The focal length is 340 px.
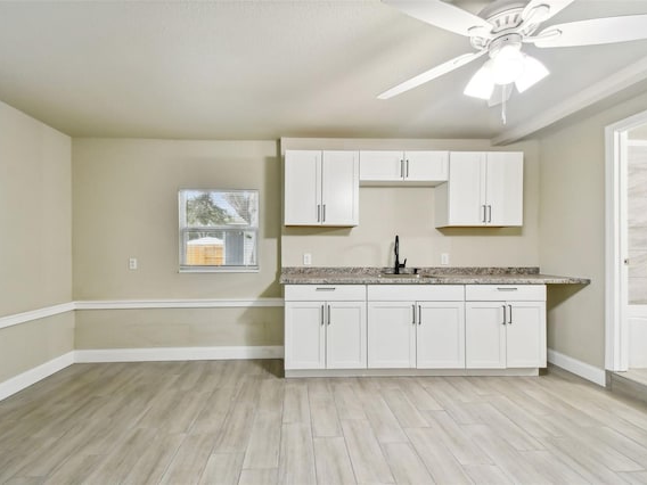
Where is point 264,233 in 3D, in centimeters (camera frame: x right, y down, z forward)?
(-67, -10, 385)

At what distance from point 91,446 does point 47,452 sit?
239 millimetres

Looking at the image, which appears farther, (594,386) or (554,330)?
(554,330)

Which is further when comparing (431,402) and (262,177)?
(262,177)

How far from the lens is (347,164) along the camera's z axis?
3.51 meters

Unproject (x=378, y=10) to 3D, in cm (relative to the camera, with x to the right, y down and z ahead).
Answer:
(28, -118, 177)

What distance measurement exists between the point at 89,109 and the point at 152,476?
9.49 ft

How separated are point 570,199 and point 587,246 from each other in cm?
49

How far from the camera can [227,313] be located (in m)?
3.80

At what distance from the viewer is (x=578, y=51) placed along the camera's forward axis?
2212 millimetres

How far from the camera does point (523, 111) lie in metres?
3.18

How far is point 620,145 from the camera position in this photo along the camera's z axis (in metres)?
2.96

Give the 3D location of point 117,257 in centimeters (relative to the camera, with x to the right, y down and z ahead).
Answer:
(-228, 17, 369)

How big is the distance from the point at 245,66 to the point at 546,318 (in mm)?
3588

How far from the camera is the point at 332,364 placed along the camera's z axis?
3181 mm

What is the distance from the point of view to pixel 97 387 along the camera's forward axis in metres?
2.94

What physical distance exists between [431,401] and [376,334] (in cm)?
71

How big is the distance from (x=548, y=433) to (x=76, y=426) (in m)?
3.16

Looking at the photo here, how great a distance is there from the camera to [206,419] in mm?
2412

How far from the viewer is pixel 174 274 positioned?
3.75 metres

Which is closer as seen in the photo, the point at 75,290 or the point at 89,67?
the point at 89,67

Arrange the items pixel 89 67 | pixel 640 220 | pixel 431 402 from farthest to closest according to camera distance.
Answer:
pixel 640 220 > pixel 431 402 > pixel 89 67

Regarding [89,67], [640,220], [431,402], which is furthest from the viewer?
[640,220]
